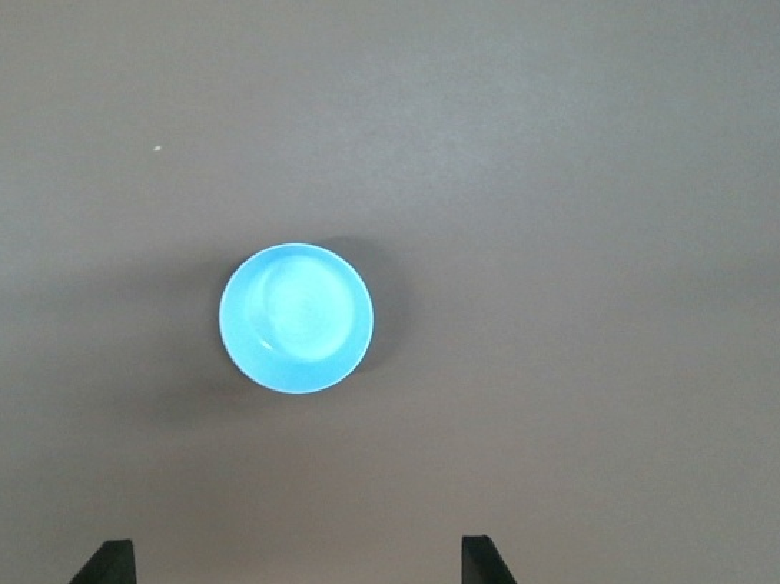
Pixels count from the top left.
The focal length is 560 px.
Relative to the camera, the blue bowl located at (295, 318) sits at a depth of 477 mm.
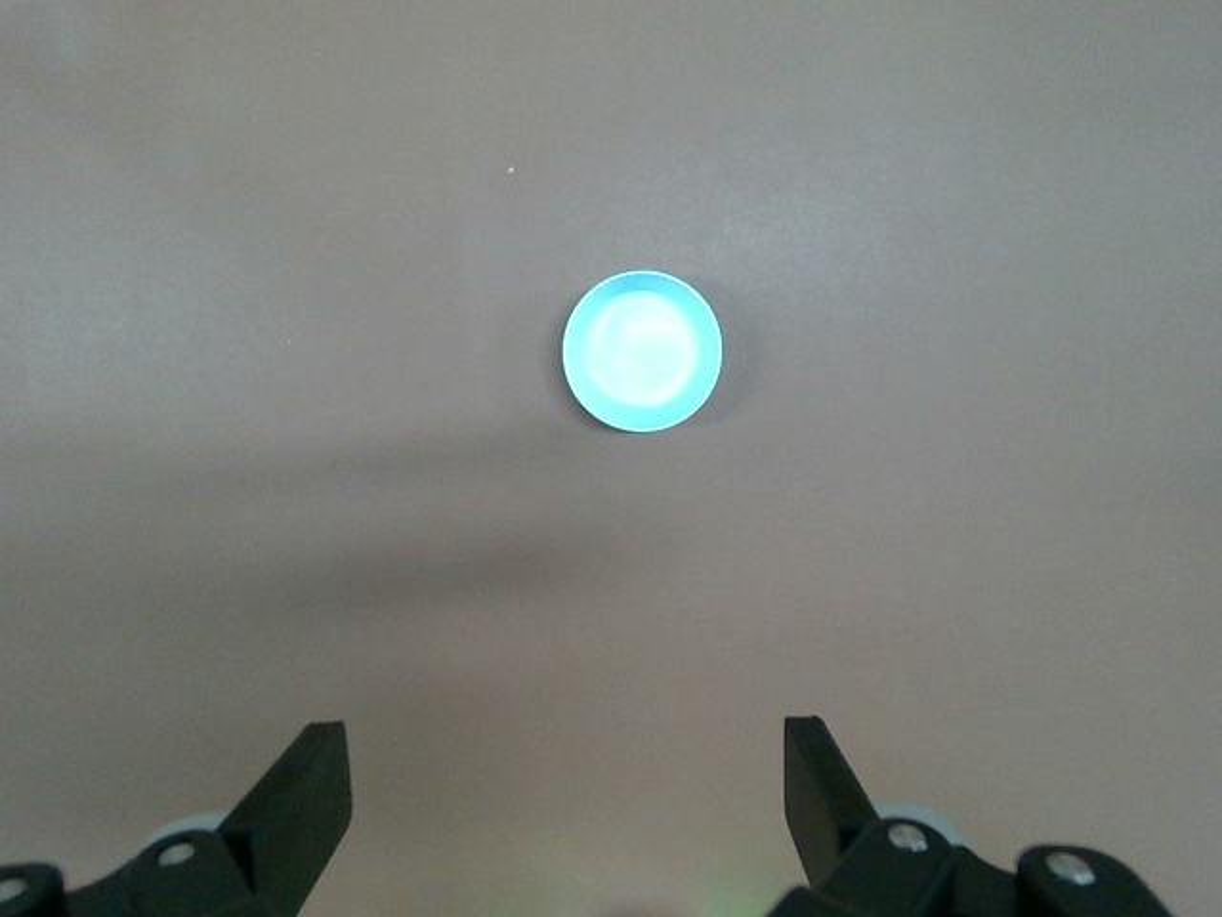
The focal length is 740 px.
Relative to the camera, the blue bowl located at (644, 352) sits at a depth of 590 mm.
